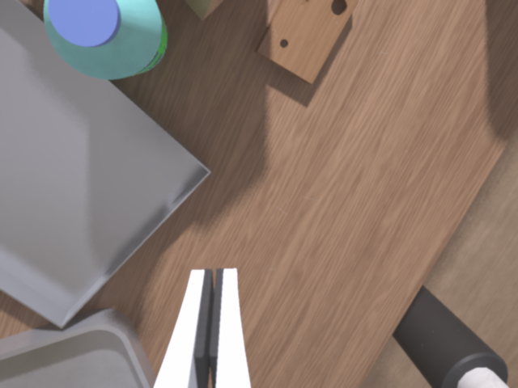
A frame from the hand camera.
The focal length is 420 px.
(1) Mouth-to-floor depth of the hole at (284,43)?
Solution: 0.5 centimeters
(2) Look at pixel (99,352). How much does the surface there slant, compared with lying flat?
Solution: 0 degrees
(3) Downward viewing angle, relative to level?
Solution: 70 degrees
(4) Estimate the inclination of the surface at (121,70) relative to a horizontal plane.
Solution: 61 degrees
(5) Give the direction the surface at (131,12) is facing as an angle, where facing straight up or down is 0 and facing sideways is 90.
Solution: 61 degrees
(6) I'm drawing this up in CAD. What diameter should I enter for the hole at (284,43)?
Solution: 0.7 centimeters
